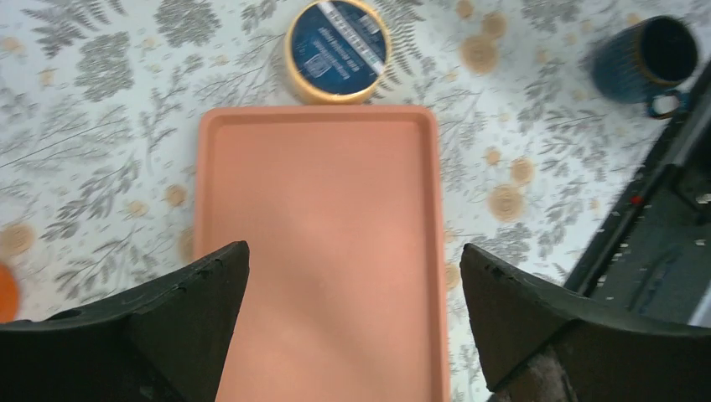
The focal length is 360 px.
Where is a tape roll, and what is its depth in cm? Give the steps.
Position in the image: (336, 41)
Edge pixels: (285, 51), (390, 51)
Size in the image = 390 - 285 = 105 px
Actual size ≈ 10.1 cm
Distance = focal length × actual size / size in the image = 360 × 10.1 / 105 = 34.6 cm
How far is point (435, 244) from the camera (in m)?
0.36
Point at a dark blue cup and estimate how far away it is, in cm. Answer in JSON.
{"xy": [647, 77], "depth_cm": 37.0}
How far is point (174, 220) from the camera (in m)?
0.35
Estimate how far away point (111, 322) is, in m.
0.07
